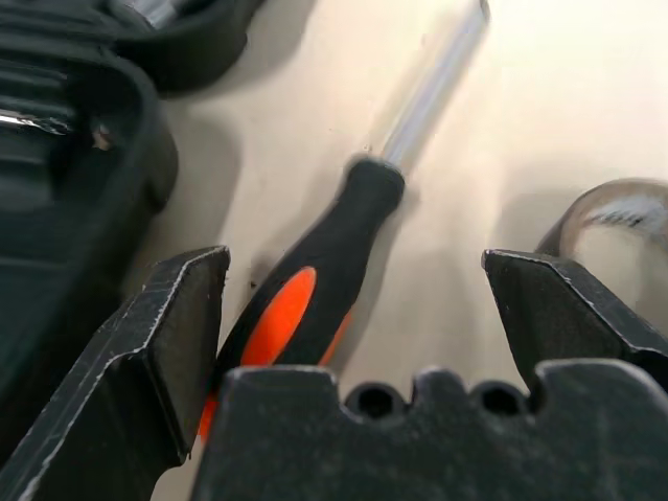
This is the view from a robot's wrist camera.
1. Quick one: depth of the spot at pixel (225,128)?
14.0 centimeters
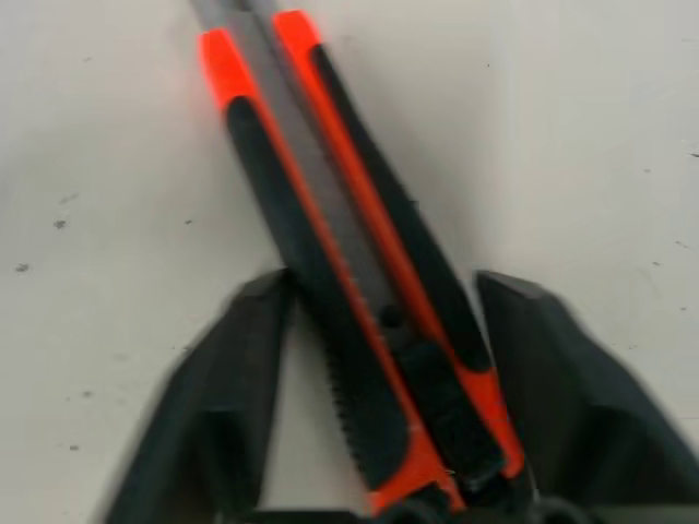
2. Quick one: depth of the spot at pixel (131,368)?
9.0 centimeters
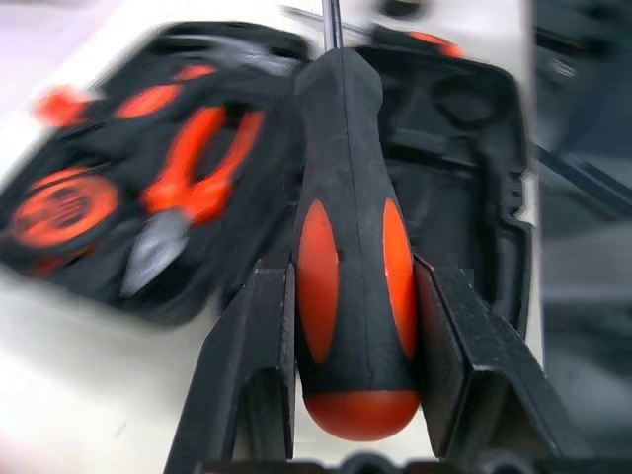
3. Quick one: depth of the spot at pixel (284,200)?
21.5 centimeters
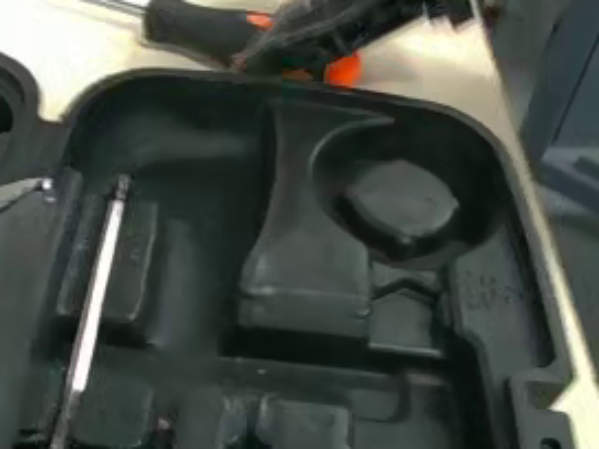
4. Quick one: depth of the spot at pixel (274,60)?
30.9 centimeters
